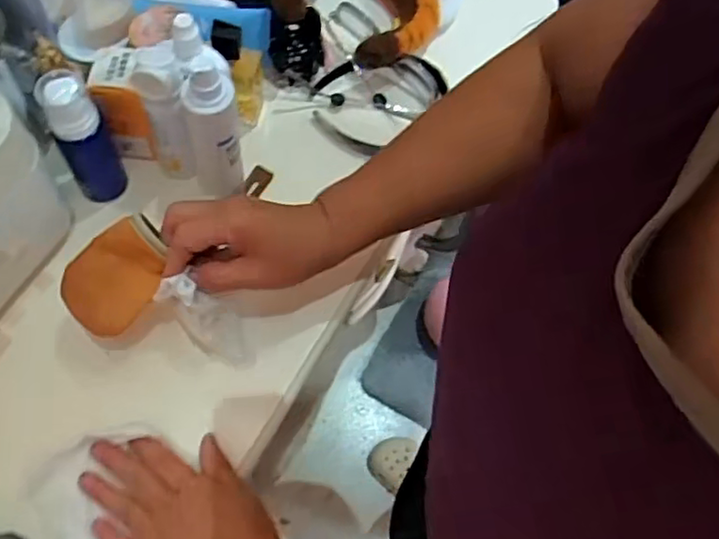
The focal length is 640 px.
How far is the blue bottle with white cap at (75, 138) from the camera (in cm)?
53.0
